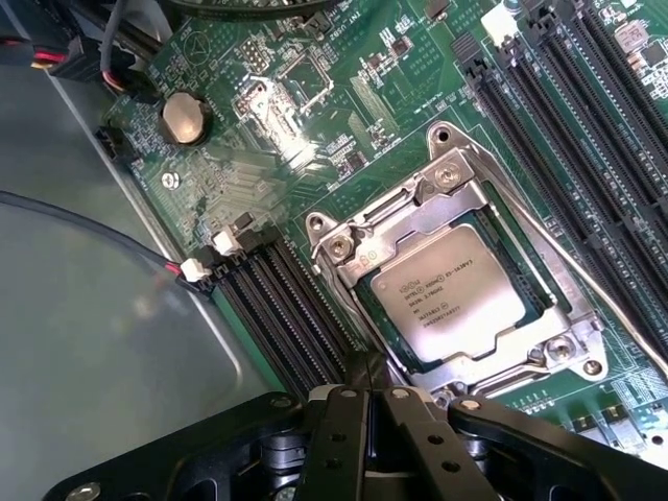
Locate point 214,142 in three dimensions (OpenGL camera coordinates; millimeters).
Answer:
(-49, 46, -169)

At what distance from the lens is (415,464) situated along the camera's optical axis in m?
0.080

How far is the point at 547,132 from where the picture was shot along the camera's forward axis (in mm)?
126

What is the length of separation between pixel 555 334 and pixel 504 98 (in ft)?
0.256

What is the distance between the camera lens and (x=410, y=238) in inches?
5.69

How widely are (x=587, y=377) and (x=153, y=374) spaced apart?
15.1 cm

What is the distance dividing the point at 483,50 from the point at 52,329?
0.504 ft

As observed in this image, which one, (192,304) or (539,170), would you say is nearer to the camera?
(539,170)

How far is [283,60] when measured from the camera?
152mm

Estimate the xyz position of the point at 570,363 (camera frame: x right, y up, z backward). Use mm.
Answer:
(79, -36, -136)

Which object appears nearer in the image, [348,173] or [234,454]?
[234,454]

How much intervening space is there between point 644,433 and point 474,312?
70 mm

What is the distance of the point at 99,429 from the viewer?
121 mm

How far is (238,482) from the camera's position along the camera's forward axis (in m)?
0.093

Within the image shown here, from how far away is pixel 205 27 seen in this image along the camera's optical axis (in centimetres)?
16.0

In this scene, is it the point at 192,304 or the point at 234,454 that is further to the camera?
the point at 192,304

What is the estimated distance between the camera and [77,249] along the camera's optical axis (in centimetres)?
14.7

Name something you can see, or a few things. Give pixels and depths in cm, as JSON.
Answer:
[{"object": "metal-framed socket", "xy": [438, 177], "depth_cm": 13.7}, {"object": "coin battery", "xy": [183, 117], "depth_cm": 16.5}, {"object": "cpu", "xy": [451, 293], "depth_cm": 14.2}]
